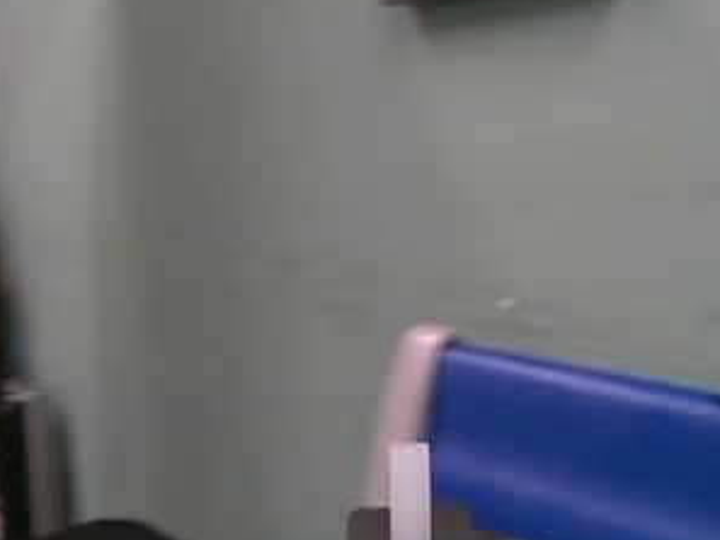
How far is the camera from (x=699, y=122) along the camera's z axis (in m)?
0.72

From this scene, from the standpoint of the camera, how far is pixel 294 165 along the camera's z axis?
1.12 meters

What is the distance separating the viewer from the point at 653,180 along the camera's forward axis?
0.76 m

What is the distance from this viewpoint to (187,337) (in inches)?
53.73

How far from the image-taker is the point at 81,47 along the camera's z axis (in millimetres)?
1517

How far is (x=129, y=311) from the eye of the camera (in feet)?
4.90

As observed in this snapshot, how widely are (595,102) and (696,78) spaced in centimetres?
9.5

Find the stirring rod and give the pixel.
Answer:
[410, 531]

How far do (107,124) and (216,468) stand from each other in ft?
1.83

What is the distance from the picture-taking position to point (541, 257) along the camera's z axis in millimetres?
852

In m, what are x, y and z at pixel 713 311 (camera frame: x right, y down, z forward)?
(0.269, 0.031, 0.732)

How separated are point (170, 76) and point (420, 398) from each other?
100.9 centimetres

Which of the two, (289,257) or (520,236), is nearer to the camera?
(520,236)

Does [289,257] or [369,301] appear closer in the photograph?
[369,301]

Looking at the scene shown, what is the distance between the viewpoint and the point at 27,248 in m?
1.79

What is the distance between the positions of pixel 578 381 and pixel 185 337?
105.8 centimetres

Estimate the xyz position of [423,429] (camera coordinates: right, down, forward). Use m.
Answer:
(0.026, 0.066, 0.407)

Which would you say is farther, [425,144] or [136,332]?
[136,332]
